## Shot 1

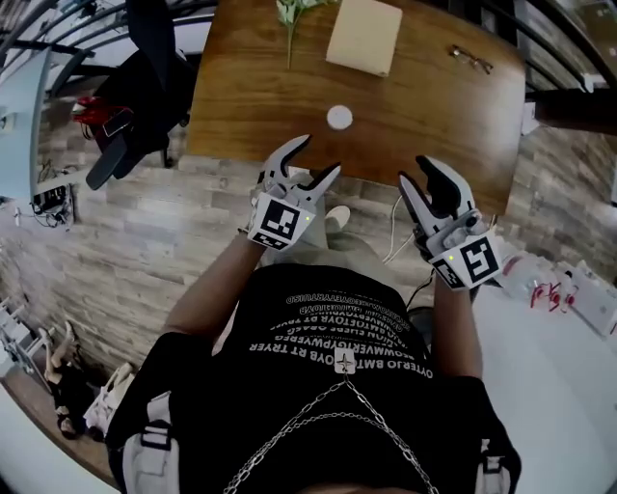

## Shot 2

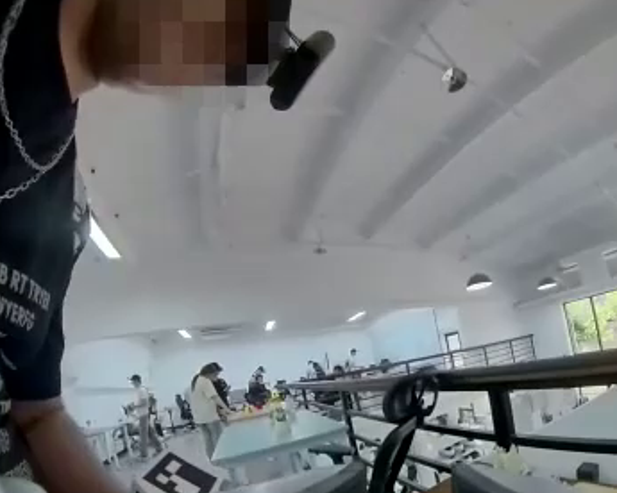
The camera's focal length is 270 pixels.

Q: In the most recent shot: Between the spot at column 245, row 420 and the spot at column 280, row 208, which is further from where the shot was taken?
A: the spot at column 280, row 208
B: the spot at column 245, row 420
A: A
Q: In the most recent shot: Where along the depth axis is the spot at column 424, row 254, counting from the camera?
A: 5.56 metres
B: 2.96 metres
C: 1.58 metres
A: A
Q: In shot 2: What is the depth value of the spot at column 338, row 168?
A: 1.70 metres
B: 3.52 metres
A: B
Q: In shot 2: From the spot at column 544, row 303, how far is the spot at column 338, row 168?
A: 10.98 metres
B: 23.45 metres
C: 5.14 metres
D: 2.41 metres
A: C
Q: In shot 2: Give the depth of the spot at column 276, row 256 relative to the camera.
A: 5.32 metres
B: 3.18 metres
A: A
